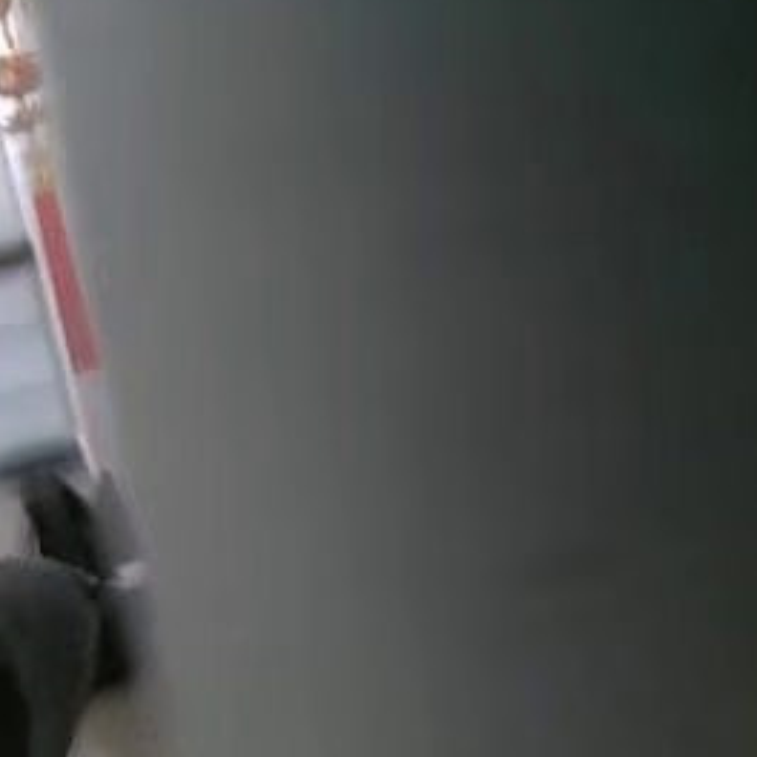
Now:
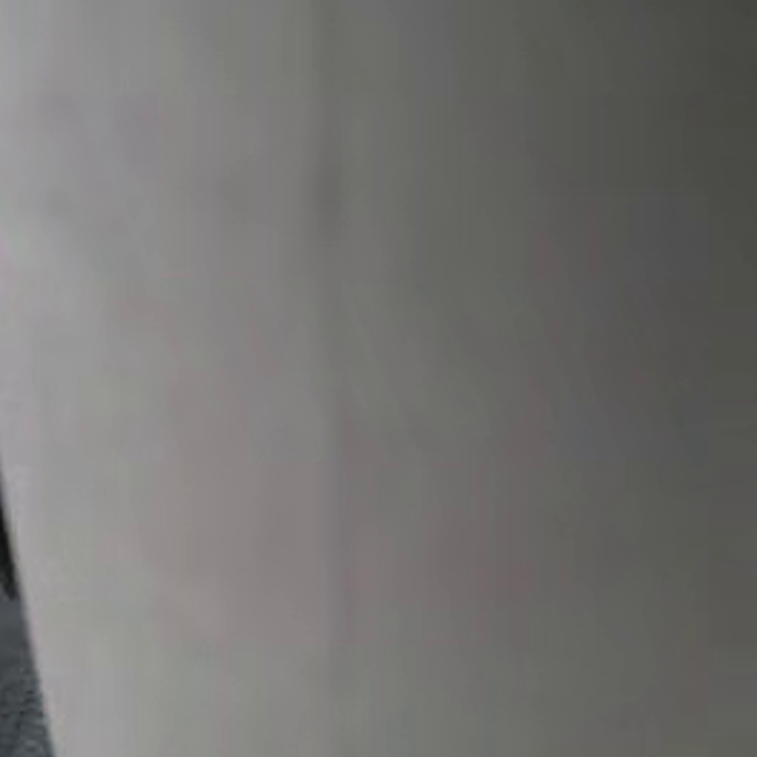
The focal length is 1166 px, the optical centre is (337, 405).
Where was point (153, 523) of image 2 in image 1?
out of view
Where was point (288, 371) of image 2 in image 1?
out of view
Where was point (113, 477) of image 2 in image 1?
out of view
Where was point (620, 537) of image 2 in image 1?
out of view
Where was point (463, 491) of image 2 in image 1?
out of view
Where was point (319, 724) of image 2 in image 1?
out of view
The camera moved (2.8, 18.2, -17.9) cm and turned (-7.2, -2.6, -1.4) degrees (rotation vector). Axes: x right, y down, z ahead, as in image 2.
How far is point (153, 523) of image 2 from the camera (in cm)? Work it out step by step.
Same point in image 1: out of view, so can't triangulate
Estimated depth ~ 5.3 cm
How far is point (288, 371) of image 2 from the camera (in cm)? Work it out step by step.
Same point in image 1: out of view, so can't triangulate
Estimated depth ~ 4.8 cm
